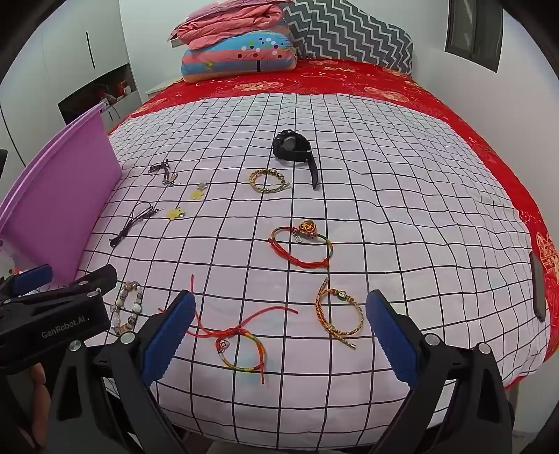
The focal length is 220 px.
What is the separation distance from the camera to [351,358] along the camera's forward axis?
0.604ft

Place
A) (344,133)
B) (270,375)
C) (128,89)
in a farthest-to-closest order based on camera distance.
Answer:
(128,89) → (344,133) → (270,375)

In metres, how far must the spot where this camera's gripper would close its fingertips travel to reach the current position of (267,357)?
0.103

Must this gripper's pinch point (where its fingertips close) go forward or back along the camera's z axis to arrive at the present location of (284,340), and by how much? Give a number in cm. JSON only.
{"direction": "forward", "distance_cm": 7.0}

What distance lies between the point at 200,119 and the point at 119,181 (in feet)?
0.991

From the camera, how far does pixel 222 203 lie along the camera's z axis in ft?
1.043

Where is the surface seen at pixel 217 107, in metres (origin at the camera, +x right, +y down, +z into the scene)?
(-0.208, -0.425, 0.580)

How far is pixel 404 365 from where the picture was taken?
0.207 ft

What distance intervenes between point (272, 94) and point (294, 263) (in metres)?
0.655

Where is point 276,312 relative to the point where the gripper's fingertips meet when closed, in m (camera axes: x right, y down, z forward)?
(-0.006, 0.042, 0.088)

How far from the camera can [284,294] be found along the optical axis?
22.9 centimetres

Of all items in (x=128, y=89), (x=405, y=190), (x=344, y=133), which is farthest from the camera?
(x=128, y=89)

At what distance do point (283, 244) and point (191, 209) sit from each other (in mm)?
160

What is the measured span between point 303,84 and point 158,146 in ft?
2.182

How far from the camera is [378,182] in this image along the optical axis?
0.335 m

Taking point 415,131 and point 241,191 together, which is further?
point 415,131

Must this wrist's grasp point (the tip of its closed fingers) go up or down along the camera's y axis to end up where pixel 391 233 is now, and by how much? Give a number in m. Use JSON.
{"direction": "up", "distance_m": 0.043}

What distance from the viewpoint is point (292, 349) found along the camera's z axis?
0.194 meters

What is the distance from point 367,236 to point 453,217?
18.7 centimetres

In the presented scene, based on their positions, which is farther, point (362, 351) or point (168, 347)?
point (362, 351)

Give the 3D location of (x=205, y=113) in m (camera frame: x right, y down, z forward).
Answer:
(-0.236, -0.387, 0.557)

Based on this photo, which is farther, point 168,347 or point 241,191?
point 241,191

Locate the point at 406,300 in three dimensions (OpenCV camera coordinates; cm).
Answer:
(14.7, 7.3, 21.3)

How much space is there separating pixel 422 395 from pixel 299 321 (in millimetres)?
178

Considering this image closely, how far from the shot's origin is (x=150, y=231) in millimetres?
290

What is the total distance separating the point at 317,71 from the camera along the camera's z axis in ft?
3.125

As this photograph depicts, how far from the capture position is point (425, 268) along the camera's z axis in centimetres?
22.9
